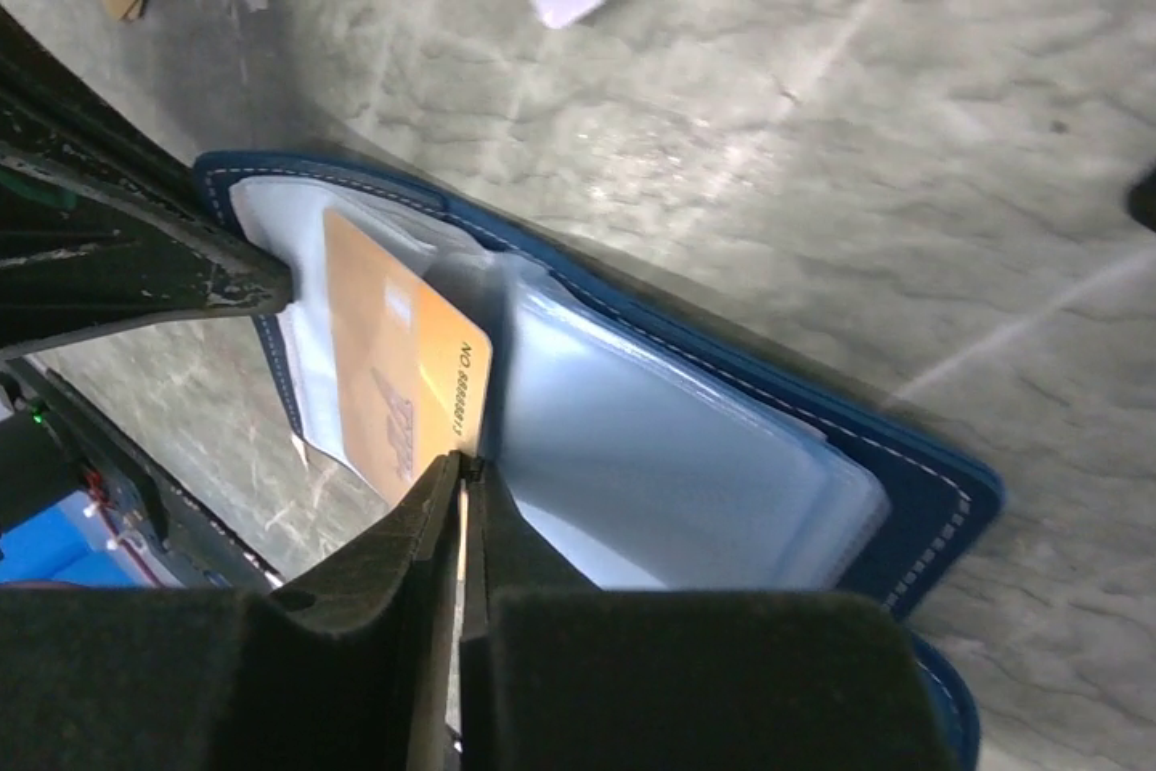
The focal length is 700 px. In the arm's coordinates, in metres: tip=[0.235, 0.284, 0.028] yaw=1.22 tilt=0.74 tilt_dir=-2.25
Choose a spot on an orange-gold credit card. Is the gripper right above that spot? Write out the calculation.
Orange-gold credit card: at (410, 346)
Going straight down, the gripper lands at: (515, 429)
Offset right in the picture ~ -0.019 m
Offset up in the picture ~ 0.022 m
Picture right, in the arm's axes = (cos(yaw), sin(yaw)) = (cos(1.22), sin(1.22)) = (0.344, 0.939)
Picture up, in the arm's axes = (-sin(yaw), cos(yaw)) = (-0.939, 0.344)
Move = offset right * picture right + offset up * picture up = -0.019 * (0.344, 0.939) + 0.022 * (-0.939, 0.344) = (-0.027, -0.010) m
Goal = tip + move = (0.235, 0.284) + (-0.027, -0.010) = (0.208, 0.274) m
Length of the move = sqrt((-0.027)**2 + (-0.010)**2) = 0.029 m
Lined up (within 0.02 m)? 0.029 >= 0.02, so no
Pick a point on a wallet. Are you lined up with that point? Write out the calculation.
Wallet: at (702, 474)
Going straight down, the gripper lands at: (515, 429)
Offset right in the picture ~ 0.047 m
Offset up in the picture ~ 0.020 m, after correcting for the viewing angle (in raw pixels, the point is below the landing spot)
Picture right, in the arm's axes = (cos(yaw), sin(yaw)) = (cos(1.22), sin(1.22)) = (0.344, 0.939)
Picture up, in the arm's axes = (-sin(yaw), cos(yaw)) = (-0.939, 0.344)
Move = offset right * picture right + offset up * picture up = 0.047 * (0.344, 0.939) + 0.020 * (-0.939, 0.344) = (-0.003, 0.051) m
Goal = tip + move = (0.235, 0.284) + (-0.003, 0.051) = (0.232, 0.335) m
Length of the move = sqrt((-0.003)**2 + 0.051**2) = 0.051 m
Lined up (within 0.02 m)? 0.051 >= 0.02, so no
